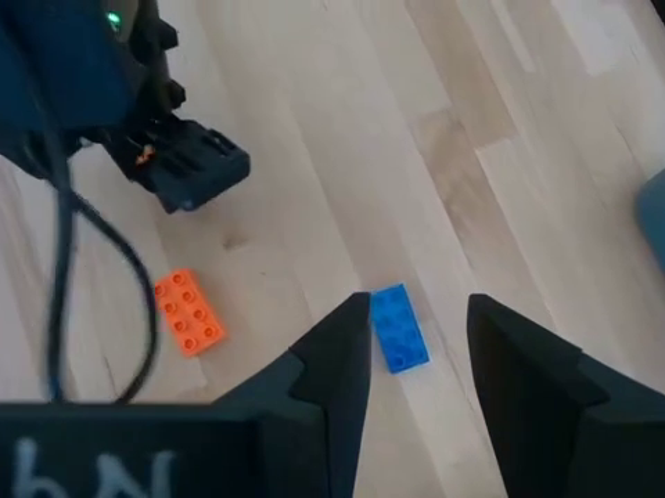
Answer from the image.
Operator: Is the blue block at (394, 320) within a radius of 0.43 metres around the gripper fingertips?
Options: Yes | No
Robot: Yes
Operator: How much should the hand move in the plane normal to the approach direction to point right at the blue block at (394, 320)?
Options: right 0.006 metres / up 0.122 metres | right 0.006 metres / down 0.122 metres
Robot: right 0.006 metres / down 0.122 metres
